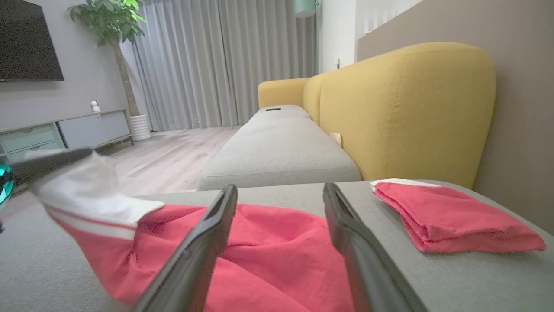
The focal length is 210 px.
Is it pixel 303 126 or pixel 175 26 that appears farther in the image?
pixel 175 26

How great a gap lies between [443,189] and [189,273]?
1.351ft

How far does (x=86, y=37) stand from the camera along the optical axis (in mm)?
2577

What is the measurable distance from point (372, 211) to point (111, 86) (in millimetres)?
3909

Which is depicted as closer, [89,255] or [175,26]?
[89,255]

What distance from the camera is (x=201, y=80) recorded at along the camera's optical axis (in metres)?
3.639

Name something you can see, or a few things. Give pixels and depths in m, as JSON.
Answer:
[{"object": "yellow upholstered backrest", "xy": [407, 108], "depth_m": 0.549}]

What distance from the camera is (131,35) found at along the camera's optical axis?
109.79 inches

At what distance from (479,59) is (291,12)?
3.540m

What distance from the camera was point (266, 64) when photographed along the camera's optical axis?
3.539 meters

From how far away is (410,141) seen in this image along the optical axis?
0.579 metres

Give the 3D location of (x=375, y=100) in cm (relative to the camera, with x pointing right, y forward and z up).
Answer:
(29.1, 62.3, 21.5)

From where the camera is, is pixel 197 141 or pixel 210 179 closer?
pixel 210 179

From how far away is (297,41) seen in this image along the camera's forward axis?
11.173 ft

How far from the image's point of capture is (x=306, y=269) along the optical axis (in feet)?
0.688

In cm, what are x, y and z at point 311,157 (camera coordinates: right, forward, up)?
(11.8, 73.5, 5.6)

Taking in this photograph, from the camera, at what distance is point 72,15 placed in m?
2.353

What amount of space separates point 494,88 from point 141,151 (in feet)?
9.908
